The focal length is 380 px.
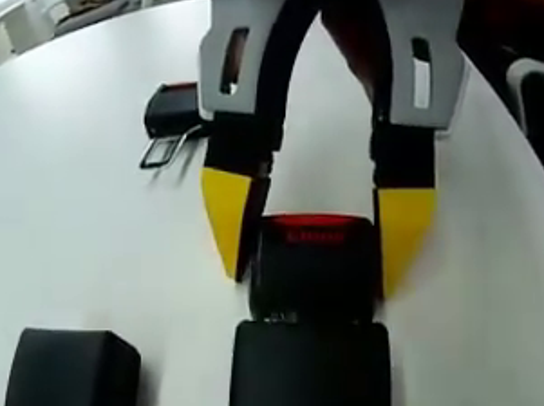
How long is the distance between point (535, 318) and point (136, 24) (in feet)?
1.872

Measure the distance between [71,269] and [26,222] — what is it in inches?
2.68

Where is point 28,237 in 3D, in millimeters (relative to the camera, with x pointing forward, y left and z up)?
(203, 150, -11)

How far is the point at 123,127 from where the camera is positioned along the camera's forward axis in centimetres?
27.0

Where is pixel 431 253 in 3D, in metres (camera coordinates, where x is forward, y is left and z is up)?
(0.166, -0.073, -0.021)

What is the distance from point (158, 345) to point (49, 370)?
47 millimetres

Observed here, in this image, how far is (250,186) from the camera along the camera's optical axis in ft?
0.465

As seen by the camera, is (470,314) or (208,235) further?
(208,235)

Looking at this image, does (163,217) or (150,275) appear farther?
(163,217)

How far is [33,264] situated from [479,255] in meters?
0.236

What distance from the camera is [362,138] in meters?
0.231

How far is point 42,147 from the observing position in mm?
276

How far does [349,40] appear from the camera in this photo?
158mm

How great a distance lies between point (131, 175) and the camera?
226 millimetres

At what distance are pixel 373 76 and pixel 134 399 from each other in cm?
15.8

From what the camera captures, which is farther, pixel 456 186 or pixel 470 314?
pixel 456 186

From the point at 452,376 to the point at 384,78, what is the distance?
117 mm

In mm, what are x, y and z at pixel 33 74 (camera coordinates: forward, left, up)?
(438, 322, 200)

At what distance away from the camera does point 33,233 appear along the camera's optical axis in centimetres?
20.5

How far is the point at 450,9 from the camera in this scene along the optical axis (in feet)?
0.383

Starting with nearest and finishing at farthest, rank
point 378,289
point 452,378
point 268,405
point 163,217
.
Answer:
point 268,405
point 452,378
point 378,289
point 163,217

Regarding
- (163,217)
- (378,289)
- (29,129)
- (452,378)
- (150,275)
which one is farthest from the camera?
(29,129)

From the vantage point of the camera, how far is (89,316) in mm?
159
